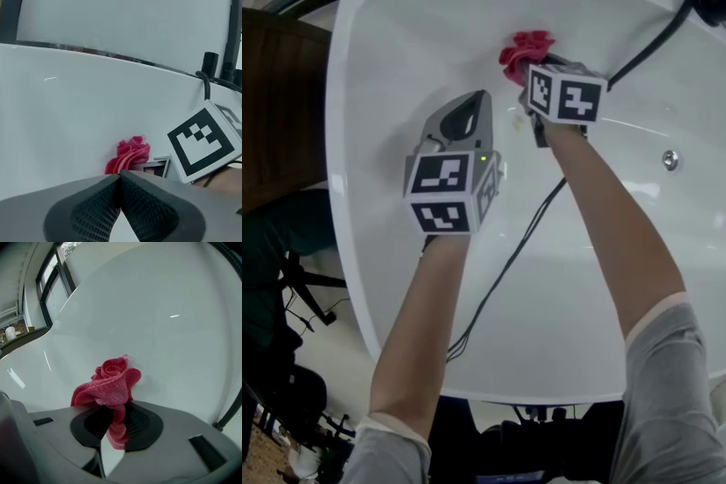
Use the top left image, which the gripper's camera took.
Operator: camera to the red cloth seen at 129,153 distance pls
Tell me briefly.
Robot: I'd estimate 217 millimeters.
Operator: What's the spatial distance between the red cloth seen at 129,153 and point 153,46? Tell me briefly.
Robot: Close to 745 millimeters.
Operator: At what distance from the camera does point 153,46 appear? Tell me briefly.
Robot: Estimated at 730 millimeters.
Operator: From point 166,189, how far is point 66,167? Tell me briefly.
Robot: ~181 millimeters
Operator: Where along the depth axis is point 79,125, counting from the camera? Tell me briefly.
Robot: Maybe 206 millimeters.
